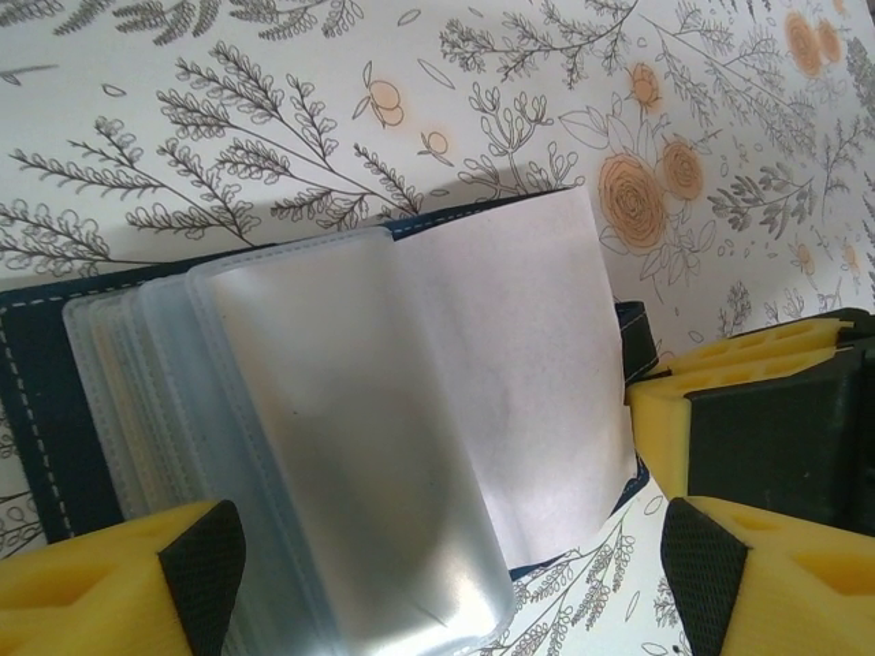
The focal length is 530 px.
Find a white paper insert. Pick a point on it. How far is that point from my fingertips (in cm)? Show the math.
Where the fingertips would meet: pixel (452, 523), depth ~ 9.4 cm
White paper insert: pixel (533, 369), depth ~ 14.4 cm
Ahead = object depth - fingertip depth = 14.4 - 9.4 = 5.0 cm
Right of the fingertips ~ 2.3 cm
Down from the fingertips ~ -2.3 cm
Straight-line distance = sqrt(ahead**2 + right**2 + down**2) = sqrt(5.0**2 + 2.3**2 + (-2.3)**2) = 6.0 cm
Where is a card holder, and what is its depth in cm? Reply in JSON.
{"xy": [34, 410], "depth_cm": 9.9}
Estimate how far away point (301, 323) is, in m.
0.104
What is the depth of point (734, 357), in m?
0.161
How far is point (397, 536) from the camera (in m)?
0.109
